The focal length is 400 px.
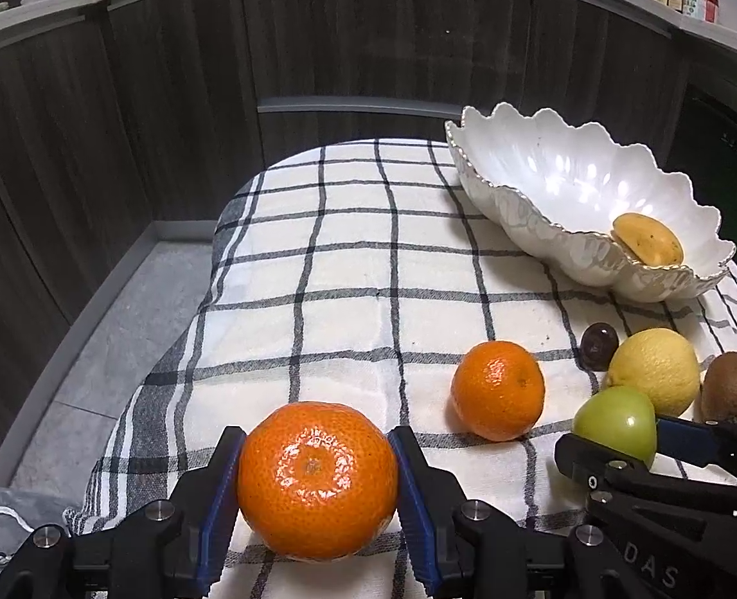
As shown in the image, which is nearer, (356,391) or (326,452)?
(326,452)

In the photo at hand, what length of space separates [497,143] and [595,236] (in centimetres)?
21.4

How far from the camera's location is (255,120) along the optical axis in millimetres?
830

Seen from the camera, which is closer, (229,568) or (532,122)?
(229,568)

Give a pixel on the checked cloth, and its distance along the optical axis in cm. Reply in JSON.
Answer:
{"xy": [354, 258], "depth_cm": 28.0}

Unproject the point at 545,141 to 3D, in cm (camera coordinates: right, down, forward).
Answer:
(20.8, -18.3, 39.9)

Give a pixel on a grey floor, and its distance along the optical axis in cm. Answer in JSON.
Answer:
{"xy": [128, 337], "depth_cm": 82.5}

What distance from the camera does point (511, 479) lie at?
0.164 metres

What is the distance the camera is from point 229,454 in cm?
9.2

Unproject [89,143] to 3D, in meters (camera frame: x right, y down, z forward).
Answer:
(-0.636, -0.392, 0.709)

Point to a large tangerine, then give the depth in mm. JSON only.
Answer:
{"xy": [317, 477], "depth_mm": 86}

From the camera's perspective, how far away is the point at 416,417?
18.9 centimetres

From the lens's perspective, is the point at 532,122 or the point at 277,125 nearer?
the point at 532,122

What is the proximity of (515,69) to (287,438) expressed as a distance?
0.870 meters

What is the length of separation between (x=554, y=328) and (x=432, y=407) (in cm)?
11.0

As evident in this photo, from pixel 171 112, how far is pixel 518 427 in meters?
0.989

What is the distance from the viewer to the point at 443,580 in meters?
0.058

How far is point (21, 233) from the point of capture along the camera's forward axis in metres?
0.545

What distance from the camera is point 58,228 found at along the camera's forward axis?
25.88 inches

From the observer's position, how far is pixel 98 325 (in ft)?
2.742
